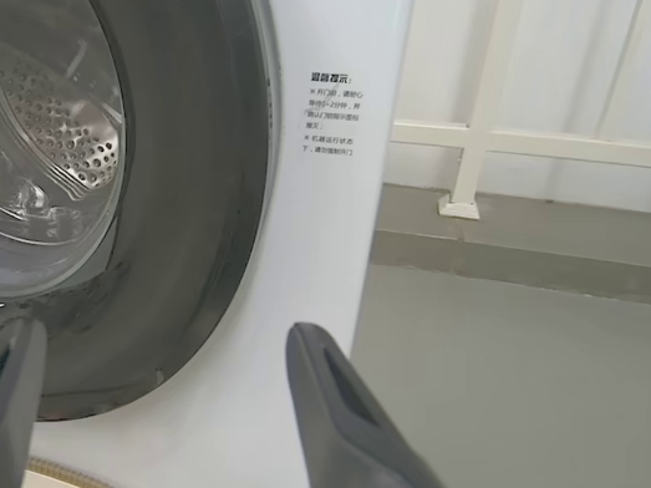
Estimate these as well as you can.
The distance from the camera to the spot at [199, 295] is 13.9 inches.
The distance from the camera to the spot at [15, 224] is 17.7 inches.
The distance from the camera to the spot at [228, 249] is 13.2 inches.
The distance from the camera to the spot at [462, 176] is 46.6 inches.
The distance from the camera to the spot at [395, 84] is 13.4 inches.
